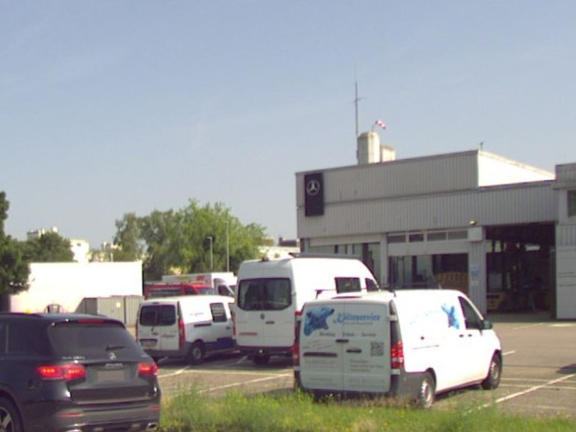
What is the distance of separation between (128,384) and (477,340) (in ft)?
28.2

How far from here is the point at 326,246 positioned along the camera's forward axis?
51536 millimetres

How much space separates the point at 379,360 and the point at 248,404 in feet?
8.40

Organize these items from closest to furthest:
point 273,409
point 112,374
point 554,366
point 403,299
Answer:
point 112,374 → point 273,409 → point 403,299 → point 554,366

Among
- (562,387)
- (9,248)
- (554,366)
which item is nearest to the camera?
(562,387)

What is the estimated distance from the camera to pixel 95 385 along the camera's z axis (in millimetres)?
7956

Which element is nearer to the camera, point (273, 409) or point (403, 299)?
point (273, 409)

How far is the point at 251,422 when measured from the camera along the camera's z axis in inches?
429

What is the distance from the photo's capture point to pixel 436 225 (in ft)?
157

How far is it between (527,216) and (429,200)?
199 inches

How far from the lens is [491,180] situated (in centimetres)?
4865

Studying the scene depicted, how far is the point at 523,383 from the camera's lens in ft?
57.4

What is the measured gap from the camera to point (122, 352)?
27.2ft

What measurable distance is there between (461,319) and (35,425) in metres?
8.49

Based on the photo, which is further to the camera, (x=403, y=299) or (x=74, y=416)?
(x=403, y=299)

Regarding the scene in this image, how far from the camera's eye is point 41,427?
8.23m

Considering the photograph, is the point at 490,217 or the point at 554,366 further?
the point at 490,217

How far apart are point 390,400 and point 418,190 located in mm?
36444

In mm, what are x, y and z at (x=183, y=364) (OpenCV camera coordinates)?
(-1069, 1470, 8662)

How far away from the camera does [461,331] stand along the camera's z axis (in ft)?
48.6

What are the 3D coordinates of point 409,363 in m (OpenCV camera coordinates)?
(1.73, 2.10, 12.82)

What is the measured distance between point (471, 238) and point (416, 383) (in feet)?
114

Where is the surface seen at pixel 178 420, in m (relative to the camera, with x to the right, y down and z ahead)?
(-1.08, 1.98, 8.40)
